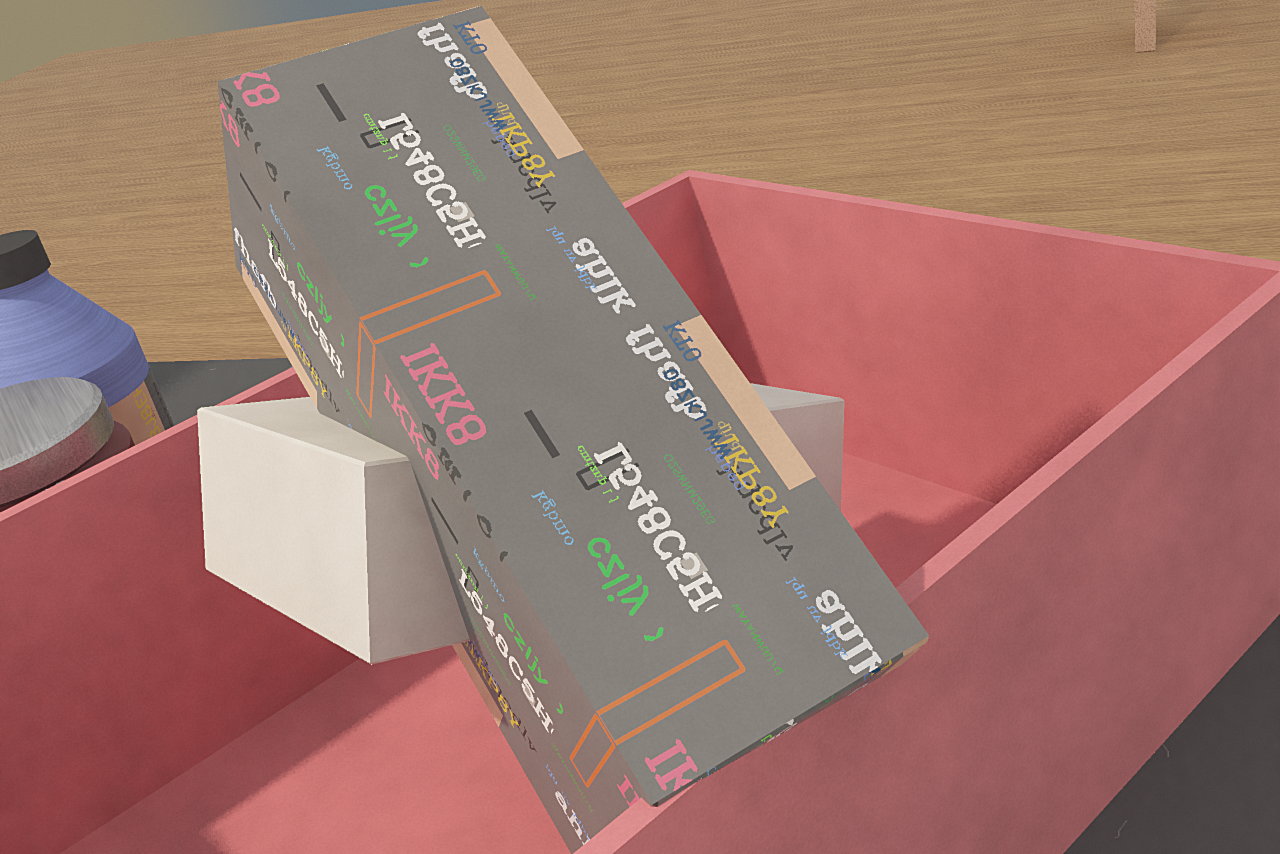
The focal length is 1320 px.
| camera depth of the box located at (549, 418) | 28.1cm |
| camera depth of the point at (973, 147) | 266.2cm |
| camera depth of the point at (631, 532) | 27.2cm |
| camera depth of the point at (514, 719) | 30.6cm |
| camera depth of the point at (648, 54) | 388.6cm |
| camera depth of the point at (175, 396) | 77.0cm |
